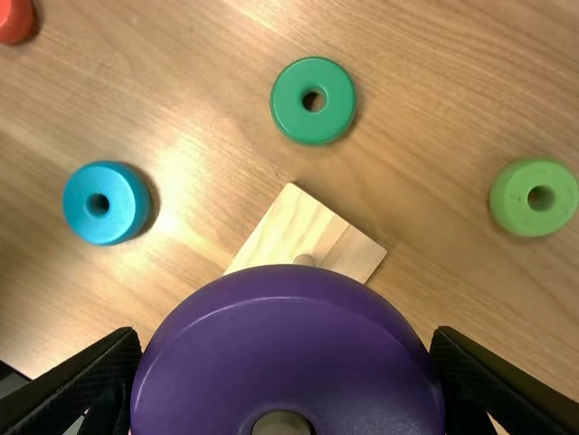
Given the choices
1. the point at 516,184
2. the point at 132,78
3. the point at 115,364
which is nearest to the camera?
the point at 115,364

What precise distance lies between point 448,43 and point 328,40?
0.08 metres

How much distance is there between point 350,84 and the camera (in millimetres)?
229

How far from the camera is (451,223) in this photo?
254 millimetres

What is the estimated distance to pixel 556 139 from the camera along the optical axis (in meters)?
0.24

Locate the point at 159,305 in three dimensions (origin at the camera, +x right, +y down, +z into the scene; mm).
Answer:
(-98, 69, 278)

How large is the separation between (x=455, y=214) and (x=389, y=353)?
0.21m

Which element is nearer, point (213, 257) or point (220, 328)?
point (220, 328)

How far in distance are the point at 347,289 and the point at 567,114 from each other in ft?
0.84

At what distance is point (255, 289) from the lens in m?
0.08

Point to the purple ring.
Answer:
[288,336]

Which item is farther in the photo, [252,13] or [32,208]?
[32,208]

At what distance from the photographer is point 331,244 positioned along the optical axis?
0.803 feet

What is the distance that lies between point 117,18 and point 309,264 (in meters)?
0.23

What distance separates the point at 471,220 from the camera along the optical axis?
253mm

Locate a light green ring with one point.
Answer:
(517, 211)

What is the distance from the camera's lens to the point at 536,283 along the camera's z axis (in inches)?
10.06

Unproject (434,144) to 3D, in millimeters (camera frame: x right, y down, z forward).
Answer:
(107, -53, 248)

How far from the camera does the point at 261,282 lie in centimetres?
7.8
